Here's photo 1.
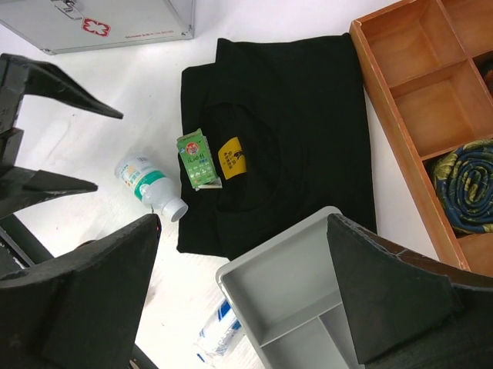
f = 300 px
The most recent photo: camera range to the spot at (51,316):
6.6 cm
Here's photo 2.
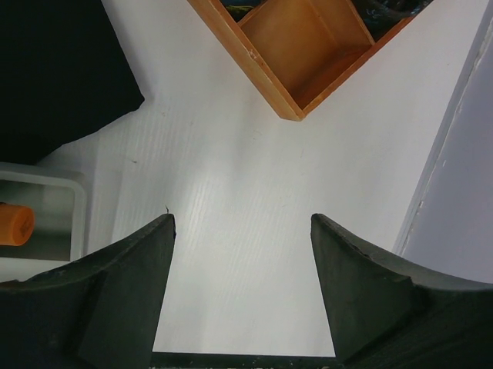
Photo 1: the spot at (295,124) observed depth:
35.0 cm
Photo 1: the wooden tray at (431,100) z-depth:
34.5 cm
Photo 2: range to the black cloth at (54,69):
21.3 cm
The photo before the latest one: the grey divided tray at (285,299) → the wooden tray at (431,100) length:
28.4 cm
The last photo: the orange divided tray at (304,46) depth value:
27.9 cm
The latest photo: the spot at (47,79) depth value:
21.4 cm
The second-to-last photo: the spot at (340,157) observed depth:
33.4 cm
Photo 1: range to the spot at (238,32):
41.3 cm
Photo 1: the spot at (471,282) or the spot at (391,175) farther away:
the spot at (391,175)
